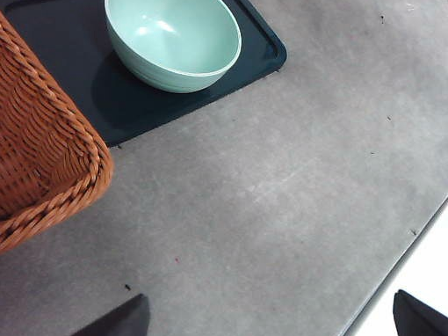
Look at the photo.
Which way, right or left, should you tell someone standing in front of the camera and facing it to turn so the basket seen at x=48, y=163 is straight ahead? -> Right.
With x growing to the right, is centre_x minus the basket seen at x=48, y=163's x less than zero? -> No.
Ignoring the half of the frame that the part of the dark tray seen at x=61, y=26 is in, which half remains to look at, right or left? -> Right.
